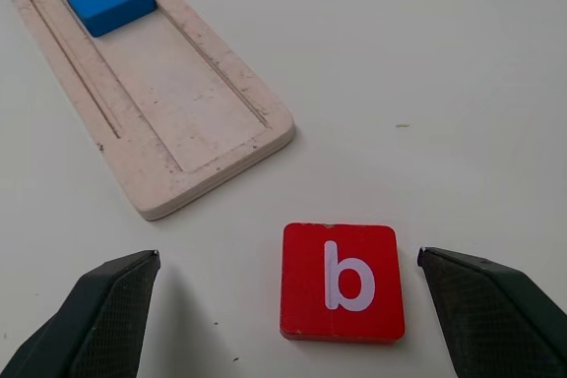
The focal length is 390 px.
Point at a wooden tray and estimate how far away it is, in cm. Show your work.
Location: (175, 112)
Edge pixels: (77, 108), (211, 29)
Apparent span = sqrt((211 - 77)**2 + (108 - 29)**2) = 156 px
Physical span ~ 5.9 cm
Depth = focal length * physical span / apparent span = 390 * 5.9 / 156 = 14.8 cm
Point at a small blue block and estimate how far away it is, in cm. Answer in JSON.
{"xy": [103, 10], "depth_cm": 15.1}
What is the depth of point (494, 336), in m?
0.071
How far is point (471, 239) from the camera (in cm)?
10.9
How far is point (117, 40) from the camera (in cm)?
15.5
